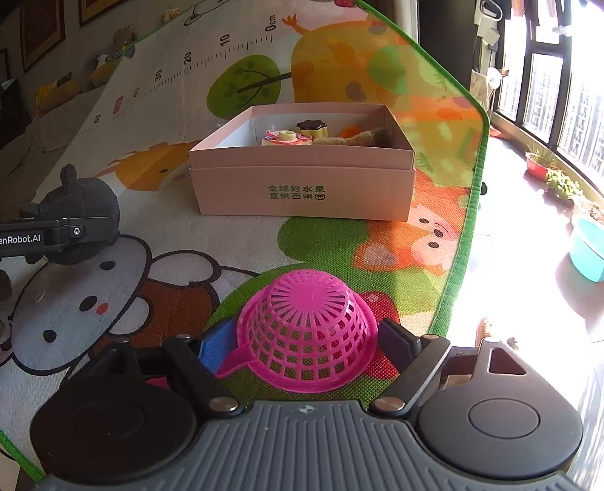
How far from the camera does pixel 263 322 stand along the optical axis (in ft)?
0.393

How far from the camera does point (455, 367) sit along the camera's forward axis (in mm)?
76

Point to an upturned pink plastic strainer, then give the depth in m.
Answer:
[305, 325], 0.117 m

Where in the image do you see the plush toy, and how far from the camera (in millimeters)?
[83, 200], 173 millimeters

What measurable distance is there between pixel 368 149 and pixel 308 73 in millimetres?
312

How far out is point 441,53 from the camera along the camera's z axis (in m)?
0.731

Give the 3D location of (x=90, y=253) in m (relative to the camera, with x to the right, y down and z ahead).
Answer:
(-0.166, 0.000, 0.170)

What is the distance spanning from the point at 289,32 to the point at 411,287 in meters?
0.498

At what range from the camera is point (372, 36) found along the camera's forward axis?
0.381 meters

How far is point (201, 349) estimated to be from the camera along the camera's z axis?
0.094 metres

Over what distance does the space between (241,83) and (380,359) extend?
51.5 centimetres

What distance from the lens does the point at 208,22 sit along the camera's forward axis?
0.455 metres

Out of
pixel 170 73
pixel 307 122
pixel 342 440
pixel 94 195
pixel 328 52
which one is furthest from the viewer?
pixel 170 73

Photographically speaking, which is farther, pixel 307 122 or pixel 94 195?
pixel 307 122

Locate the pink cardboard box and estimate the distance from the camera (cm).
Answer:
(302,192), 23.5 cm

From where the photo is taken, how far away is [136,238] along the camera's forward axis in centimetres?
24.6

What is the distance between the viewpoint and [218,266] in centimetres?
21.1

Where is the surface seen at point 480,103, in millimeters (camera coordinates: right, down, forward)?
(870, -749, 1060)

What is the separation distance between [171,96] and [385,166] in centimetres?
53.8

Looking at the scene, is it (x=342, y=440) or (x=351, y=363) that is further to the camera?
(x=351, y=363)

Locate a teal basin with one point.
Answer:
(589, 252)
